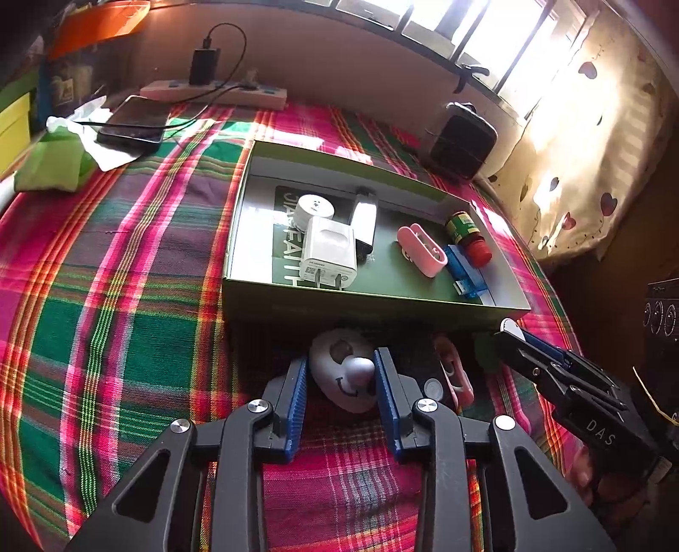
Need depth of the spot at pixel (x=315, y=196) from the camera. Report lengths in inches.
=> I'd estimate 7.3in.
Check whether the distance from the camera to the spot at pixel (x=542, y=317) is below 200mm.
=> No.
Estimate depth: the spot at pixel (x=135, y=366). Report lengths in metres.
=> I'd say 0.095m.
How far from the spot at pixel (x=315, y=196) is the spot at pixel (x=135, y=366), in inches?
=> My estimate is 6.4in.
